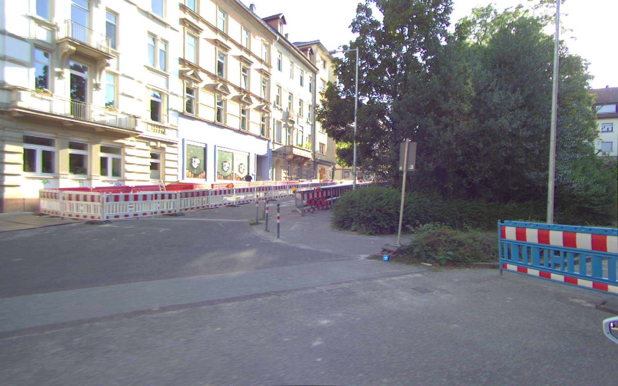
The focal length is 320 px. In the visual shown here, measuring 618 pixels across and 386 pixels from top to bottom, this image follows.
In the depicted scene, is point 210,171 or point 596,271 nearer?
point 596,271

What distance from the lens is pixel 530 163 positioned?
1599 cm

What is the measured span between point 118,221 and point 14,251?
4.70 m

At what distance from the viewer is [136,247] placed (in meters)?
7.61

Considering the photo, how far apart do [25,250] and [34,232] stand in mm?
3255

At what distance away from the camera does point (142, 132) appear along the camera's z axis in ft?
64.5

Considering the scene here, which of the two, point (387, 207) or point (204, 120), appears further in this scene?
point (204, 120)

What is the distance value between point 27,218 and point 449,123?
17002 millimetres

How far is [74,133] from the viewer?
52.8 feet

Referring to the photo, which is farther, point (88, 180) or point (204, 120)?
point (204, 120)

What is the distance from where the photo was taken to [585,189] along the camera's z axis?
16.1 metres

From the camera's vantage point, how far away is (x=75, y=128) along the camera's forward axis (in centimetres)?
1608

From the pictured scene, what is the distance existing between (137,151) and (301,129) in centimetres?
2317

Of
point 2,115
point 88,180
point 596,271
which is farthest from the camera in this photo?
point 88,180

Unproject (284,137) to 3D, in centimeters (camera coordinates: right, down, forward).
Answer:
(-310, -630, 3586)

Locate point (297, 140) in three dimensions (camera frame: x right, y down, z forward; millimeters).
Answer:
(-1698, -6506, 38913)

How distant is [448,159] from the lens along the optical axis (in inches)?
566

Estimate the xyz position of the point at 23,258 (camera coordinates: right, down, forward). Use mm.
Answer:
(-5676, 1202, 6235)

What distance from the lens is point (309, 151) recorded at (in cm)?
4203

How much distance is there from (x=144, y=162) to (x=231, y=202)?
6.27m

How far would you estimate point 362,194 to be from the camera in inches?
462

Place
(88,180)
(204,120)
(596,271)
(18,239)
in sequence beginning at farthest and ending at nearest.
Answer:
(204,120), (88,180), (18,239), (596,271)

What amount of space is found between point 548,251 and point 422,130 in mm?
6889
